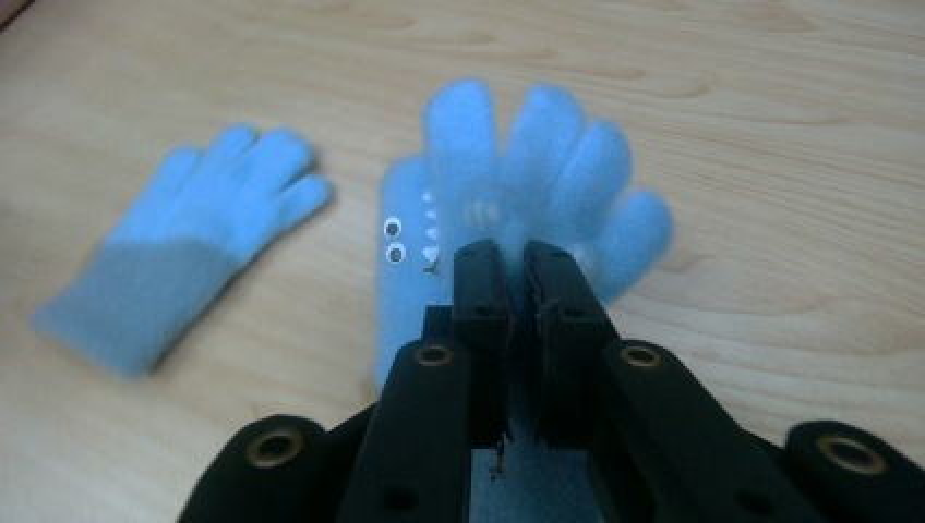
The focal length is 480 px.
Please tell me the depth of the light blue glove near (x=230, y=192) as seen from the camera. Approximately 21.8 cm.
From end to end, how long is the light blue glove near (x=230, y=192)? Approximately 12.8 cm.
